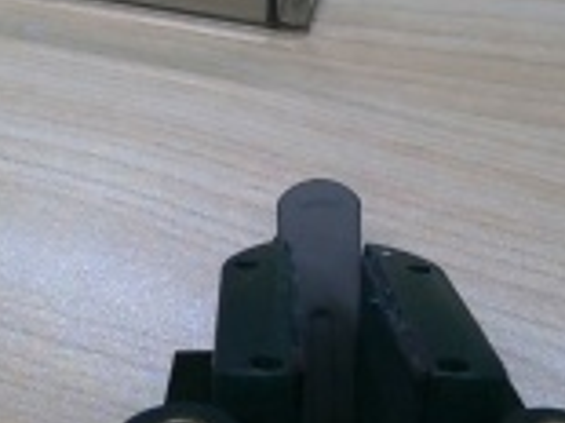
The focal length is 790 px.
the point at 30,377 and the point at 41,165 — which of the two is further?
the point at 41,165

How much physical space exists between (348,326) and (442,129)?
5.5 centimetres

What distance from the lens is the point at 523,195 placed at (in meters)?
0.13

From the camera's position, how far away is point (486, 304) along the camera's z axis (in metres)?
0.12

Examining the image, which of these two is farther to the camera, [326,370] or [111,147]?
[111,147]

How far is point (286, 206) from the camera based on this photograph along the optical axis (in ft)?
0.38

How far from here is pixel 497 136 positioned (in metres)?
0.14

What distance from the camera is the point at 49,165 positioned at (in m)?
0.14

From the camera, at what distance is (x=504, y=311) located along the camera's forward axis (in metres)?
0.12

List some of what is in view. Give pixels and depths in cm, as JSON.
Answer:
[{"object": "thin dark flat strip", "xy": [322, 238], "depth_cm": 10.7}]

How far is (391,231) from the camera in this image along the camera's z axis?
128 mm

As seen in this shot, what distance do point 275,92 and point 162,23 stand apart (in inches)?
1.14

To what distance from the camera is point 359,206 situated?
0.377 ft

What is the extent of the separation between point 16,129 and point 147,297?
4.4cm

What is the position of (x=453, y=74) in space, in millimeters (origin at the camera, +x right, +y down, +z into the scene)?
(31, -25, 149)

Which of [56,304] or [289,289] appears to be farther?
[56,304]

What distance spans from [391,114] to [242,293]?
0.07 m

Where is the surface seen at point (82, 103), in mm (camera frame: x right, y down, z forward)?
(-37, -19, 145)
